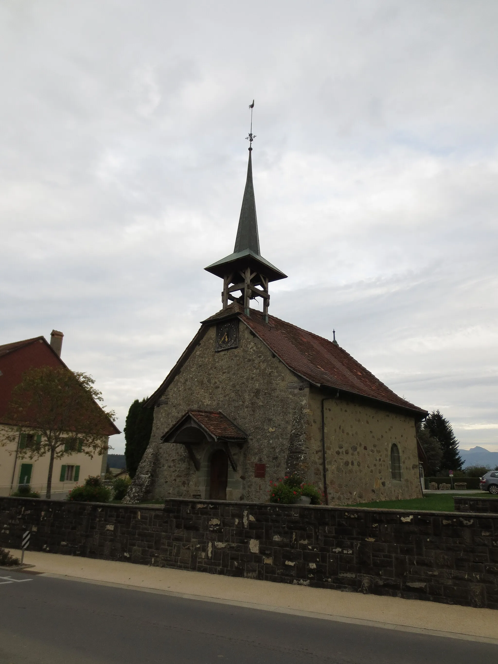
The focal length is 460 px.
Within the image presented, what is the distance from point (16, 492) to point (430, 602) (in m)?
22.3

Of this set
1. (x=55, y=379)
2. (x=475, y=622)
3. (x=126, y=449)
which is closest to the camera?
(x=475, y=622)

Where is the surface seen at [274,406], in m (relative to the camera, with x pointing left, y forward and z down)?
(-0.92, 16.11, 2.62)

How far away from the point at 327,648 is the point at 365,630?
3.29ft

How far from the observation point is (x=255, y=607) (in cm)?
713

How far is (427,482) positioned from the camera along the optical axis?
43531mm

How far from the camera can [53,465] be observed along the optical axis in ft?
89.8

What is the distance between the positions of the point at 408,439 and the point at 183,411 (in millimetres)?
11266

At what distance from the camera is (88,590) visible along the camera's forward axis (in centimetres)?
816

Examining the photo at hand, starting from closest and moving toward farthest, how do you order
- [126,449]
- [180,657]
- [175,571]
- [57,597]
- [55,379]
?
[180,657] < [57,597] < [175,571] < [55,379] < [126,449]

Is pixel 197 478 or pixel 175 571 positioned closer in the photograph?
pixel 175 571

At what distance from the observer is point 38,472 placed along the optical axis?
29.1 metres

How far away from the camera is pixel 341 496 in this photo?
1584 centimetres

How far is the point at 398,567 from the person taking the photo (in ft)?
24.7

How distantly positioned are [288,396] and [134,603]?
30.8 ft

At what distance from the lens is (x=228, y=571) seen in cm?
915

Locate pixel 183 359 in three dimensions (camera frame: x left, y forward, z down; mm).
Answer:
(2841, 19812, 1185)

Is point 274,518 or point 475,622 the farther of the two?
point 274,518

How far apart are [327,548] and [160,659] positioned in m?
4.11

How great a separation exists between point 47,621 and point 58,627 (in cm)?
40

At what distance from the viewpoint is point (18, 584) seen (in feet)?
28.4

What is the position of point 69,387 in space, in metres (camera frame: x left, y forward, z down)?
(8.33, 21.19, 2.58)

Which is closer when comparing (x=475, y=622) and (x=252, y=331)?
(x=475, y=622)
